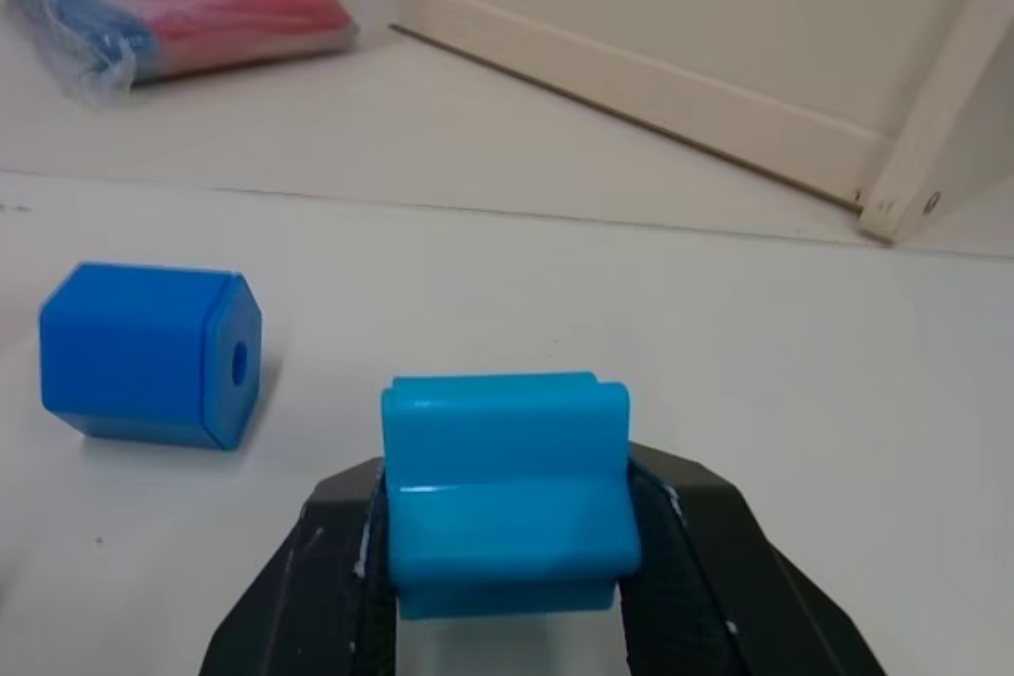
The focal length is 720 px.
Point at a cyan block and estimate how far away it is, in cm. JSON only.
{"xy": [507, 490], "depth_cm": 8.4}
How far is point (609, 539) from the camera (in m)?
0.08
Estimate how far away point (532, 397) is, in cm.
8.2
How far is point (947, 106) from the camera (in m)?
0.21
